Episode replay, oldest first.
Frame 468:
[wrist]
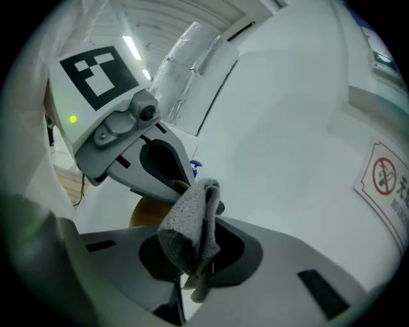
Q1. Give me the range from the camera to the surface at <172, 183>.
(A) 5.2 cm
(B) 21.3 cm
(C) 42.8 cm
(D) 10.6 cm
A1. D

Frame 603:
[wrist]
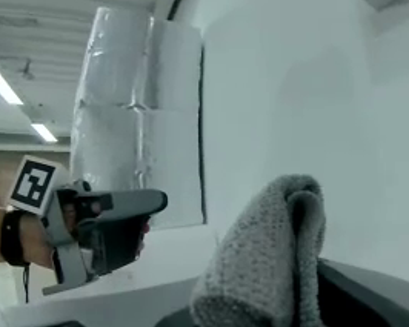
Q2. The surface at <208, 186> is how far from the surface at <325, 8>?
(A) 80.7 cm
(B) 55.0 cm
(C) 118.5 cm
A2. B

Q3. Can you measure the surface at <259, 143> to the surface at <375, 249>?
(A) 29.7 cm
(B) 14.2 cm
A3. A

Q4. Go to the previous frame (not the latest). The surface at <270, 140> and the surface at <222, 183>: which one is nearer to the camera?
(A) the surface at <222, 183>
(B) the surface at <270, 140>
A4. B

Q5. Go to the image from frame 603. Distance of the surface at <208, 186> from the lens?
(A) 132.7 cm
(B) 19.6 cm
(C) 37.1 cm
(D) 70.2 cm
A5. D

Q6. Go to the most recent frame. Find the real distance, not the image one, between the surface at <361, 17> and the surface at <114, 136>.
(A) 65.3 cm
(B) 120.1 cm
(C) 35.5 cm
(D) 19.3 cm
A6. A

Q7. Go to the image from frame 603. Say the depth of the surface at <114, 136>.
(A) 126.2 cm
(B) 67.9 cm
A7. B

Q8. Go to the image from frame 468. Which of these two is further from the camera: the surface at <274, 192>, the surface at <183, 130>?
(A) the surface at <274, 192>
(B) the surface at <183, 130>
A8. B

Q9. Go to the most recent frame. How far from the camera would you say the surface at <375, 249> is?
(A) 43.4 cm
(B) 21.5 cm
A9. B

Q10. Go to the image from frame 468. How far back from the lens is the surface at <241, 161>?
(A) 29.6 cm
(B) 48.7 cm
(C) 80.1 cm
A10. A

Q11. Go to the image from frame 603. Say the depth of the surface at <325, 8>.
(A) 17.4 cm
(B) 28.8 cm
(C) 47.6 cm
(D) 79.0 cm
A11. B

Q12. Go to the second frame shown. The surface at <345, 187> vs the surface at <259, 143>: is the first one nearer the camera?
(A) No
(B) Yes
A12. B

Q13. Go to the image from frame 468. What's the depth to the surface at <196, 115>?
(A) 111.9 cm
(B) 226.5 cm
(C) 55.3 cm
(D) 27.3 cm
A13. C

